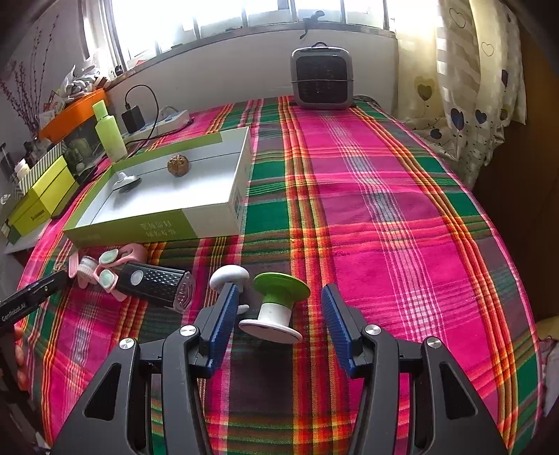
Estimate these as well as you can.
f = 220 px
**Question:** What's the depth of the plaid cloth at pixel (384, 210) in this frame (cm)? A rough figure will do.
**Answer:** 17 cm

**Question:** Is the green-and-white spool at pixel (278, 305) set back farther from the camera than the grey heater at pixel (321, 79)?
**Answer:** No

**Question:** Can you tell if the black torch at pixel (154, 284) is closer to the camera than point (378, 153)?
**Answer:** Yes

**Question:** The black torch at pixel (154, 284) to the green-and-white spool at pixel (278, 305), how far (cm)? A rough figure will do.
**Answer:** 9 cm

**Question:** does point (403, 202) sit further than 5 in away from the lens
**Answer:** Yes

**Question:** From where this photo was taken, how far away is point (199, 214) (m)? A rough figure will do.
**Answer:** 0.15 m

